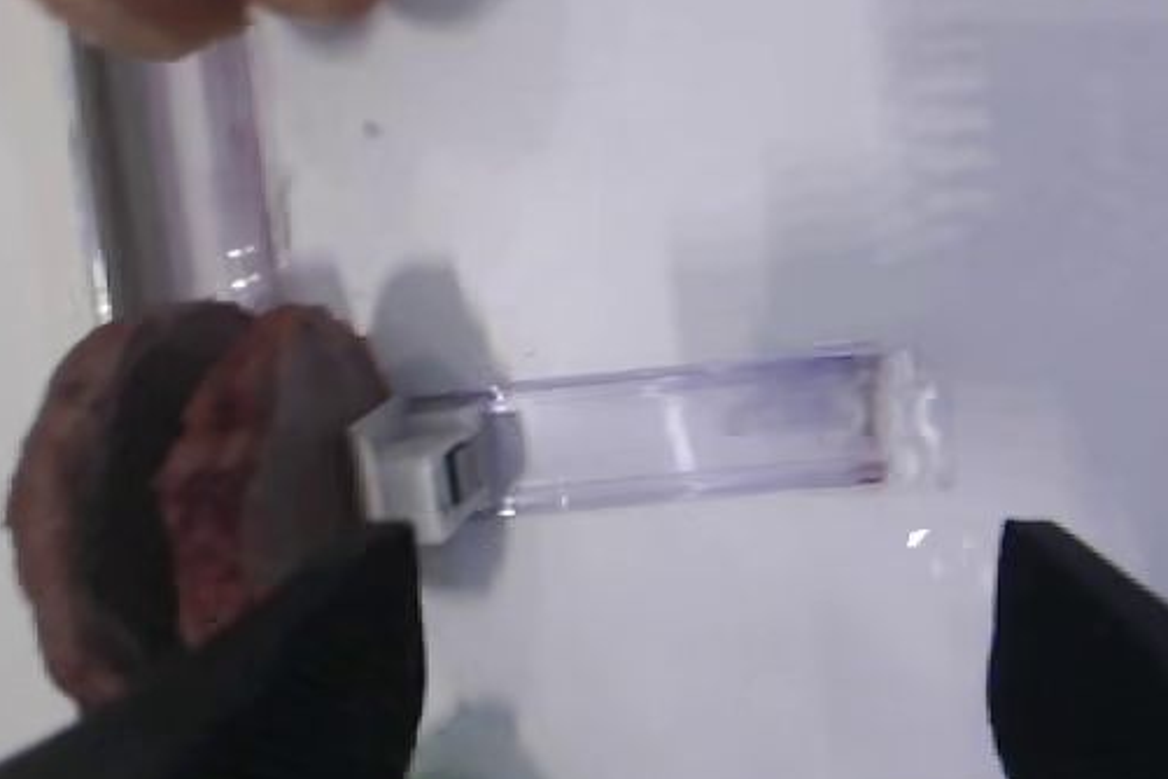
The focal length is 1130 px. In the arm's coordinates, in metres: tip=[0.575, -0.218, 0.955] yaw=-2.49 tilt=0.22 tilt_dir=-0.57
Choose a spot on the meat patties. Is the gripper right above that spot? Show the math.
Meat patties: pixel (166, 493)
Where the gripper would land: (751, 348)
Error right in the picture ≈ -0.101 m
Error up in the picture ≈ -0.012 m
Picture right, in the arm's axes = (cos(yaw), sin(yaw)) = (cos(-2.49), sin(-2.49)) = (-0.795, -0.606)
Picture up, in the arm's axes = (-sin(yaw), cos(yaw)) = (0.606, -0.795)
Move = error right × picture right + error up × picture up = -0.101 × (-0.795, -0.606) + (-0.012) × (0.606, -0.795) = (0.073, 0.071) m
New position = tip + move = (0.575, -0.218) + (0.073, 0.071) = (0.648, -0.147) m
Distance to move = √(0.073² + 0.071²) = 0.102 m
Lined up (within 0.02 m)? 0.102 ≥ 0.02, so no
